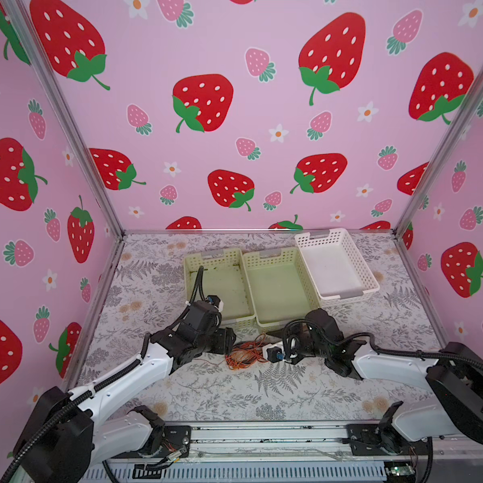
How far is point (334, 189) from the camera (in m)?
1.118
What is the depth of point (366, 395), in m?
0.832
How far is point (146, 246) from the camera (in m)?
1.187
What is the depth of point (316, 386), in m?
0.846
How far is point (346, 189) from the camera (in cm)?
112.1
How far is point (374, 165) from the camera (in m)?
1.049
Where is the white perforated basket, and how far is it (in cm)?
(333, 267), 112.8 cm
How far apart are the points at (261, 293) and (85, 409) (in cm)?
67.3
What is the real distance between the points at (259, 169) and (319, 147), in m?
0.214
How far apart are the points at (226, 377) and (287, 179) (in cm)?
71.3
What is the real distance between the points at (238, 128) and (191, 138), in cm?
15.3
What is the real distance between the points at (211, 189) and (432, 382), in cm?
91.0
